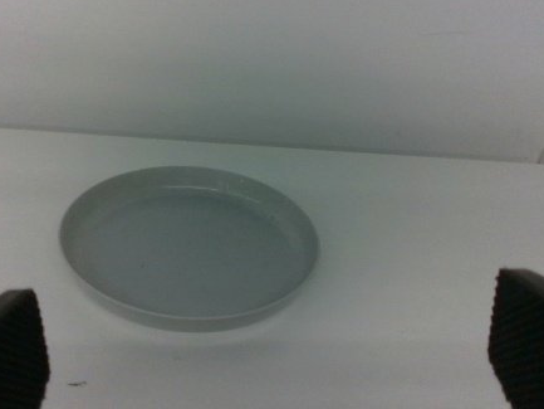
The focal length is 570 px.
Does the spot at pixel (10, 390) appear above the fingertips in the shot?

No.

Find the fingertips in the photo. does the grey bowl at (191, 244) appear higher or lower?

In the photo, the grey bowl at (191, 244) appears higher than the fingertips.

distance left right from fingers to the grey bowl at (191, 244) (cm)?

4.9 cm left.

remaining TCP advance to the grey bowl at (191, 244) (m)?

Still 0.289 m.

